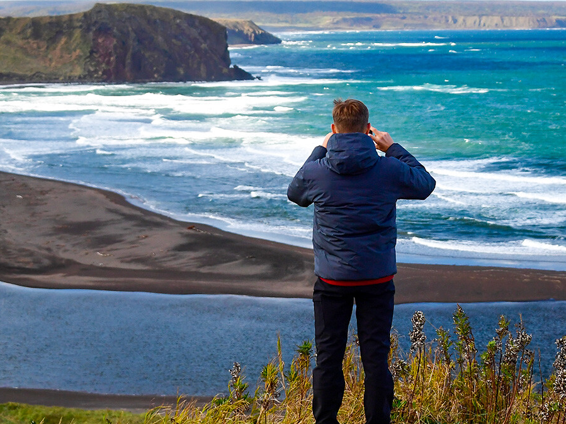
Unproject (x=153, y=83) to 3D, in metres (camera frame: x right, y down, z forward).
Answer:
(-11.68, -11.77, 76.10)

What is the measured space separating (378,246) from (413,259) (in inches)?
565

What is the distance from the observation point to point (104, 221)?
22409 mm

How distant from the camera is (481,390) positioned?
19.5ft

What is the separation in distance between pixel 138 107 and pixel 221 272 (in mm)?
39177

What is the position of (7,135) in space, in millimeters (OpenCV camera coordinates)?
(-13056, -3629, 40355)

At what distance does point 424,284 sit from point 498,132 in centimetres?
2700

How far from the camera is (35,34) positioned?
256ft

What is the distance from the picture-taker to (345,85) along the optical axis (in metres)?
74.5

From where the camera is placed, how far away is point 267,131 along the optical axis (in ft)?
141

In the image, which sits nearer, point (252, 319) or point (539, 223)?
point (252, 319)

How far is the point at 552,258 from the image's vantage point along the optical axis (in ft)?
61.3

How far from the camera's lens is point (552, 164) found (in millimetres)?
31786

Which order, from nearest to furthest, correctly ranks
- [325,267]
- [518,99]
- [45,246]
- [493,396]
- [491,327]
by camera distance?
[325,267], [493,396], [491,327], [45,246], [518,99]

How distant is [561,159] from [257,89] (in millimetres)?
41445

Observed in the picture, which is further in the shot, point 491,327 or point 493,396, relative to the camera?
point 491,327

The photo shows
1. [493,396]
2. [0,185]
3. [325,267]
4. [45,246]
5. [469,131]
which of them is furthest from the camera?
[469,131]

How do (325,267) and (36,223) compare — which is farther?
(36,223)

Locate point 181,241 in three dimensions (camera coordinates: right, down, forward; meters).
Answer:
(-2.48, 0.73, 20.26)

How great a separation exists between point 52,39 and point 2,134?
3927 centimetres

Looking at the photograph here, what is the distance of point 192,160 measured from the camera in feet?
111

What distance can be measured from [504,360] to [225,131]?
37930 millimetres

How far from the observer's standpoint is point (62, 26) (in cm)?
7791
